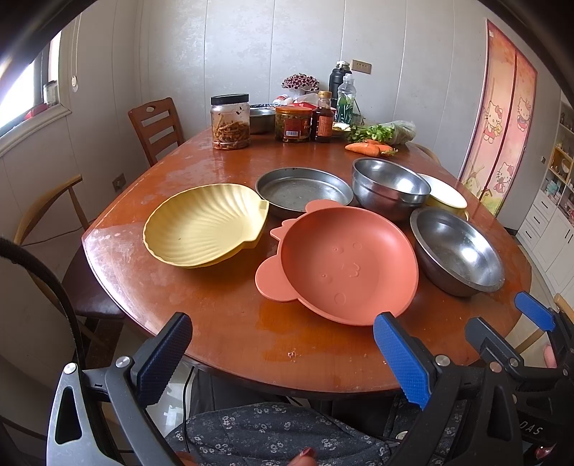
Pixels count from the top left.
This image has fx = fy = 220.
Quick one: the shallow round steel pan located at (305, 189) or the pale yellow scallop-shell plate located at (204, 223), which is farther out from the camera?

the shallow round steel pan

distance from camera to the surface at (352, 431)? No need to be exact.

roughly 20 cm

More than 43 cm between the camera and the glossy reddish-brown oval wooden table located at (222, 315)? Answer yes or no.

no

